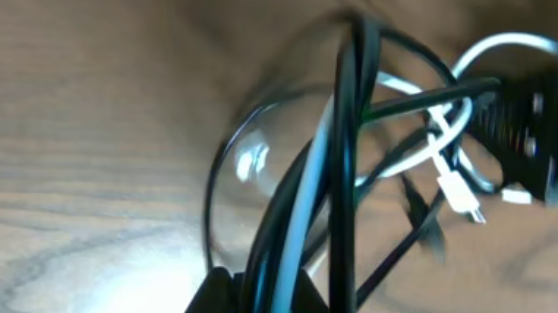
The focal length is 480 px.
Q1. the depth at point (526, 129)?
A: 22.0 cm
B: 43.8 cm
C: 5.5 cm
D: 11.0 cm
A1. A

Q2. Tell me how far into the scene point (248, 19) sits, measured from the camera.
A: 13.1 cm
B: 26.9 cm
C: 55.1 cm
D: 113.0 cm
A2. B

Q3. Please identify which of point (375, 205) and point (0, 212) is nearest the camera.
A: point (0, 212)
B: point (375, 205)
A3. A

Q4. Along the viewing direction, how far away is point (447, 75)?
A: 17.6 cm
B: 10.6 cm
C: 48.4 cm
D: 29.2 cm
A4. D

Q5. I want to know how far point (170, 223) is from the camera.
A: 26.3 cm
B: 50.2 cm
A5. A

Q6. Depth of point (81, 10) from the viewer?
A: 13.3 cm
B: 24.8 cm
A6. B

